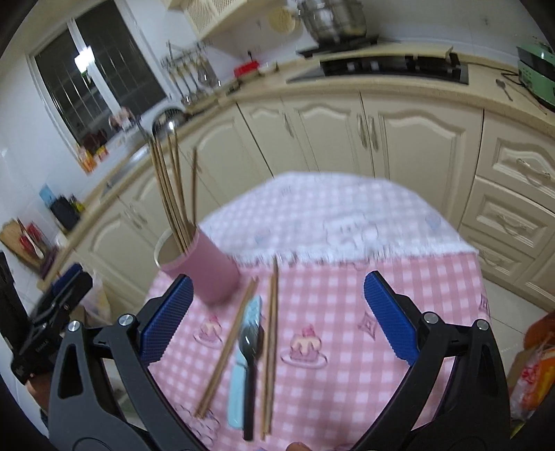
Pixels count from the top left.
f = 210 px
### For this image, determine the depth of the spot at (454,254). (in inches) Answer in a sentence.
The distance from the camera to the spot at (454,254) is 8.1 in.

### Estimate the distance from the camera to the spot at (229,178). (in inches) Answer in a sentence.
Looking through the camera, the spot at (229,178) is about 51.4 in away.

### I'd like to know the distance between the spot at (395,341) and the spot at (333,390). (in inches) Answer in a sentence.
Between the spot at (395,341) and the spot at (333,390), the distance is 6.5 in.

### what is distance of the spot at (335,271) to the camera
(in inches) Answer in a sentence.
The spot at (335,271) appears at a camera distance of 10.6 in.

### Could you estimate how much farther the spot at (267,63) is from the camera than the spot at (395,341), in inches? Answer in a sentence.
From the camera, the spot at (267,63) is more distant than the spot at (395,341) by 53.7 in.

### What's the range from the camera to the spot at (453,299), in inches? Answer in a sentence.
As far as I can tell, the spot at (453,299) is 6.8 in from the camera.

### i need the depth for the spot at (333,390)
(in inches) Answer in a sentence.
The scene depth at the spot at (333,390) is 6.5 in.

### distance the spot at (267,63) and the spot at (335,271)
(in inches) Answer in a sentence.
A string stretched from the spot at (267,63) to the spot at (335,271) would measure 68.9 in.

